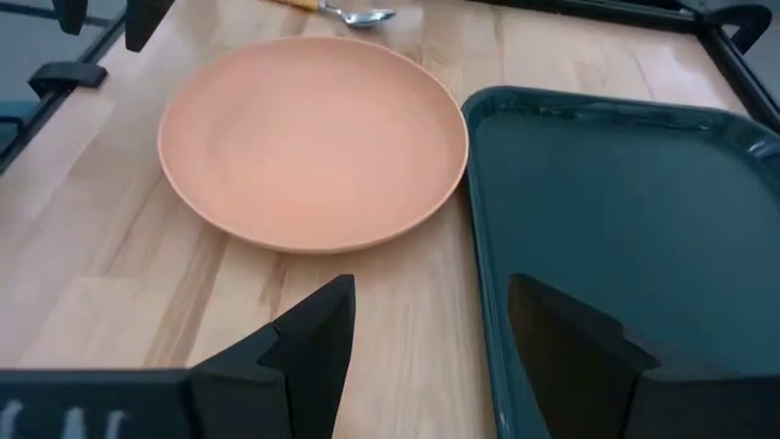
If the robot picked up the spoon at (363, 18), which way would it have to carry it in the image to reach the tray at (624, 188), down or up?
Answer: down
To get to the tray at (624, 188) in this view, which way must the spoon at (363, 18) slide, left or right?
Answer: right
